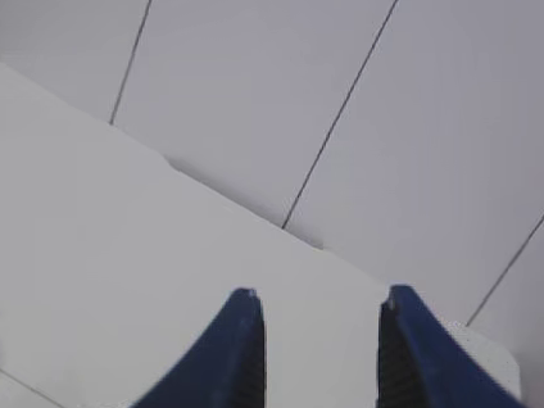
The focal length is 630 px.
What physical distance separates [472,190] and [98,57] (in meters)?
0.739

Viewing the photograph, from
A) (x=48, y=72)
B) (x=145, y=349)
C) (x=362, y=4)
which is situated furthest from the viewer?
(x=48, y=72)

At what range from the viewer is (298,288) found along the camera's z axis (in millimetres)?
1103

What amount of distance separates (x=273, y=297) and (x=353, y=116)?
1.103ft

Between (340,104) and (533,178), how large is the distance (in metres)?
0.345

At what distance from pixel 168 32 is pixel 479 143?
22.94 inches

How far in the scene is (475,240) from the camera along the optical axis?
1094mm

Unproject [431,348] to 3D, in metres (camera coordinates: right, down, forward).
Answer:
(0.023, 0.021, 0.092)

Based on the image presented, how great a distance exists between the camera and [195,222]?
1147 mm

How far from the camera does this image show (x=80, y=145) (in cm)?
120.5

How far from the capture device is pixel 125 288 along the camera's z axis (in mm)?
948

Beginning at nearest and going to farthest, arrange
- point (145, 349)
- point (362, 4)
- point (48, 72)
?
point (145, 349)
point (362, 4)
point (48, 72)

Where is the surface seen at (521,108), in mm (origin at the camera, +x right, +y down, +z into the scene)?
(396, -151, 967)

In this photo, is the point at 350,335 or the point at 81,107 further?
the point at 81,107

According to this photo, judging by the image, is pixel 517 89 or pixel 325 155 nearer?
pixel 517 89

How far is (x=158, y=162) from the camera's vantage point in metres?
1.264

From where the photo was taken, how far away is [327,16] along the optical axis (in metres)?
1.022

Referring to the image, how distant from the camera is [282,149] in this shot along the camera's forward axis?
115.7cm

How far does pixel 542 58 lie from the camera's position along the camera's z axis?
925 mm

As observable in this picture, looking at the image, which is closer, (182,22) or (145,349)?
(145,349)

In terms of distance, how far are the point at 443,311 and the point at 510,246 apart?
188 millimetres

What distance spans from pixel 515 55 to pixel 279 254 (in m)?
0.534

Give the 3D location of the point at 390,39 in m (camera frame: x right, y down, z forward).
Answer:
(0.192, -0.267, 0.996)
